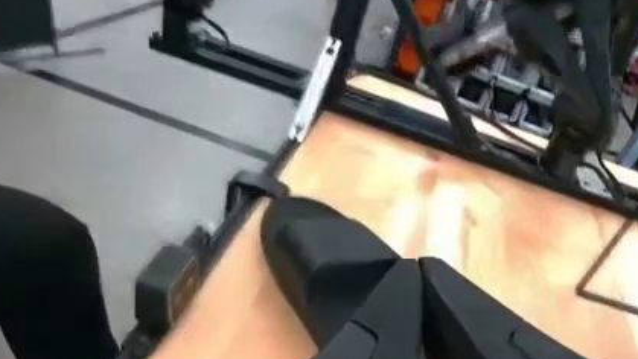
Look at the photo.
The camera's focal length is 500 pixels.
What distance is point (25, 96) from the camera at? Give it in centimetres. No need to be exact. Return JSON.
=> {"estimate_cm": 194}
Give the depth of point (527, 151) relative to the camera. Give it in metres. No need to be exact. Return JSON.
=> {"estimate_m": 0.72}
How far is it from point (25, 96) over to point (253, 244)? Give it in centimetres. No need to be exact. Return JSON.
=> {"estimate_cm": 182}
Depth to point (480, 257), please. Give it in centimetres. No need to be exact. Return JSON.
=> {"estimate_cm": 52}
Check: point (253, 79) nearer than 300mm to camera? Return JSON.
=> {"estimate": false}
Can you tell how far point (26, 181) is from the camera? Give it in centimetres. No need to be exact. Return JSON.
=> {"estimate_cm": 158}
